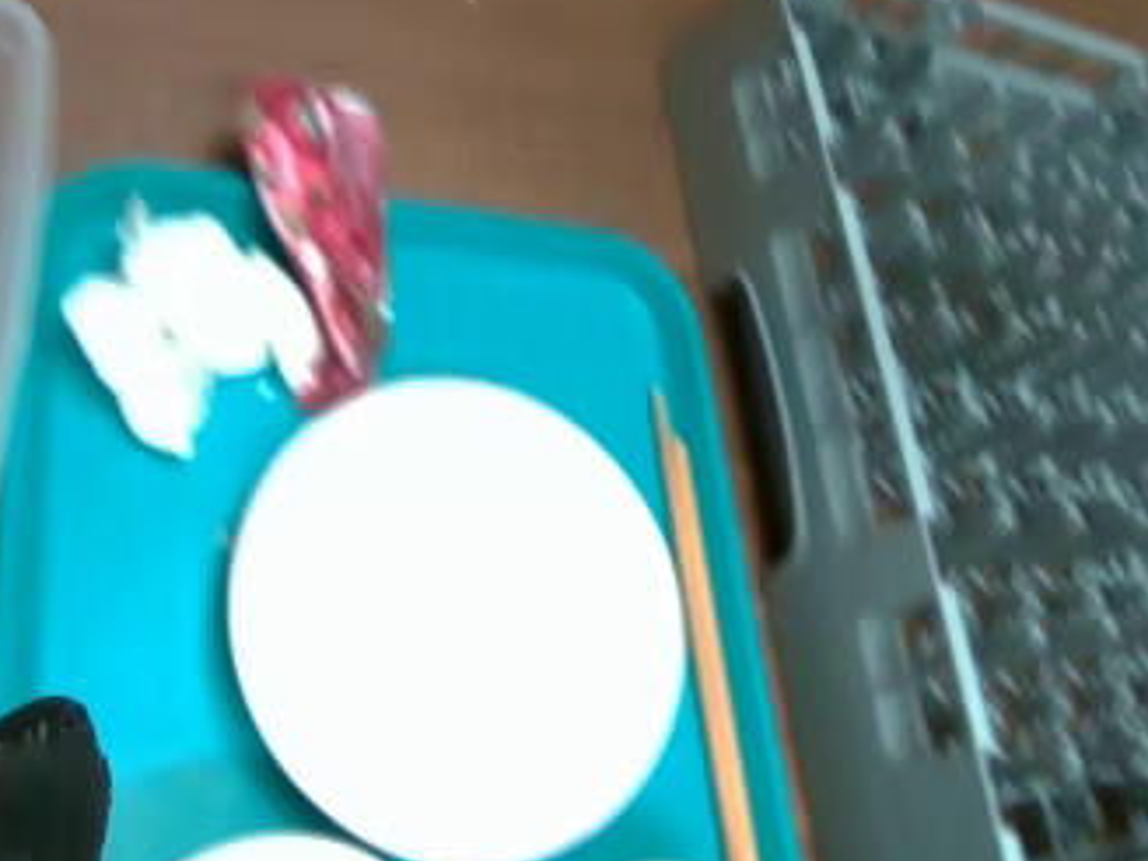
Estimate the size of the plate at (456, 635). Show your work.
True size ≈ 19.0 cm
Edges: (346, 403), (566, 844)
Apparent size = √((566 − 346)² + (844 − 403)²) = 493 px
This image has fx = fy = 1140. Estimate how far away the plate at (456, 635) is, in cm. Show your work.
Distance from the camera = focal length × true size / apparent size = 1140 × 19.0 / 493 = 43.9 cm
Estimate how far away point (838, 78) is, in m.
0.679
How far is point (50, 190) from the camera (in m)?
0.425
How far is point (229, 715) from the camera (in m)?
0.397
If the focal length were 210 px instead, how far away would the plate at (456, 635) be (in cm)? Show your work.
Distance from the camera = focal length × true size / apparent size = 210 × 19.0 / 493 = 8.1 cm
